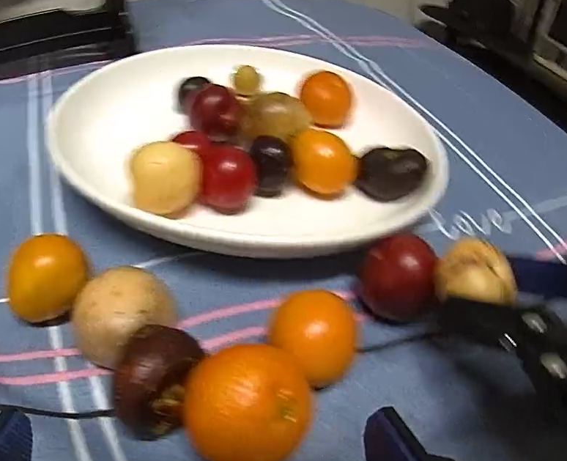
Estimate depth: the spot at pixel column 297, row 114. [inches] 10.4 inches
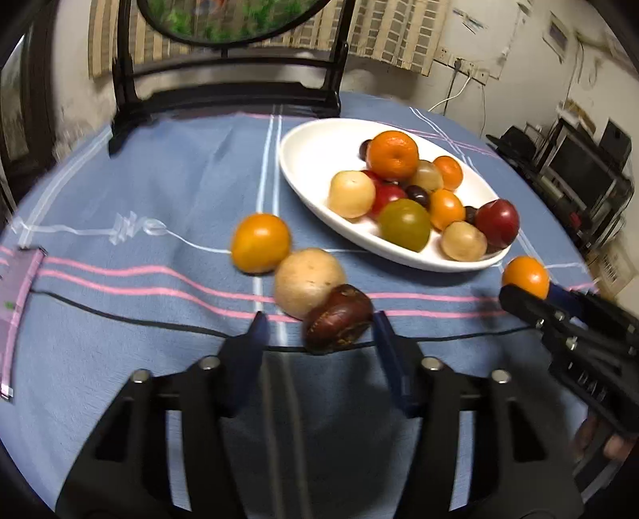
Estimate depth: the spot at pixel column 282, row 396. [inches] 4.3 inches
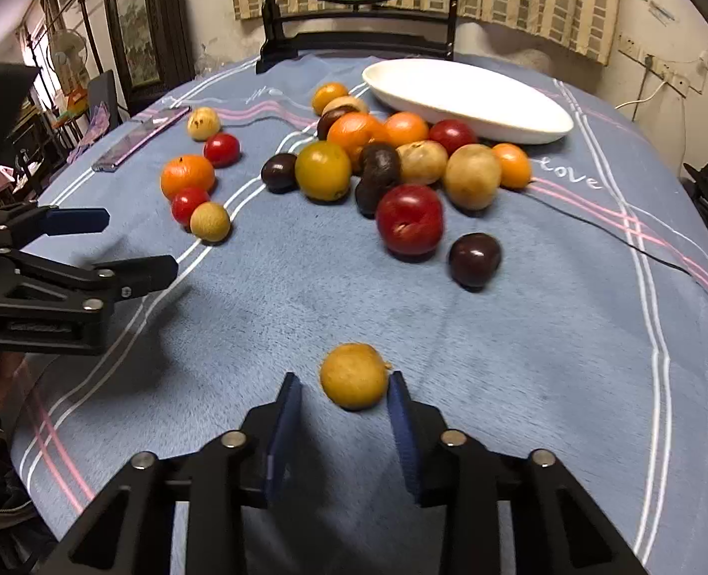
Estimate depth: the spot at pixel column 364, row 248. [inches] 6.9 inches
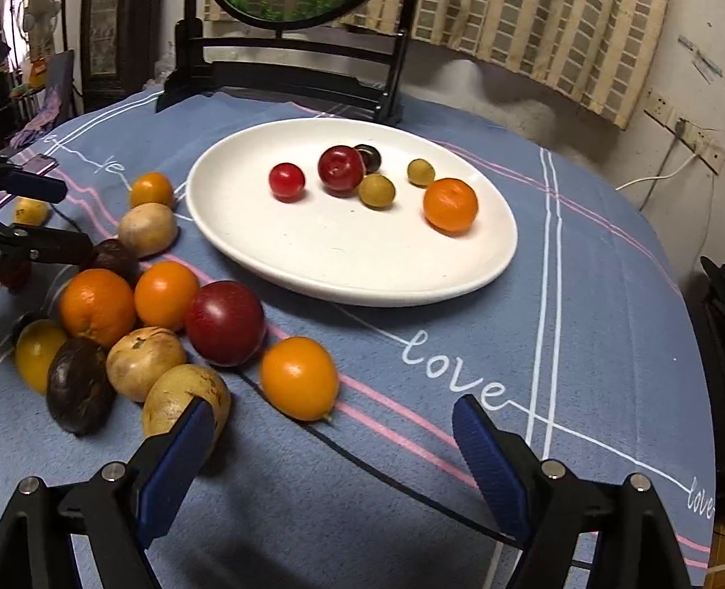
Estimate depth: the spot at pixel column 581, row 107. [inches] 28.4 inches
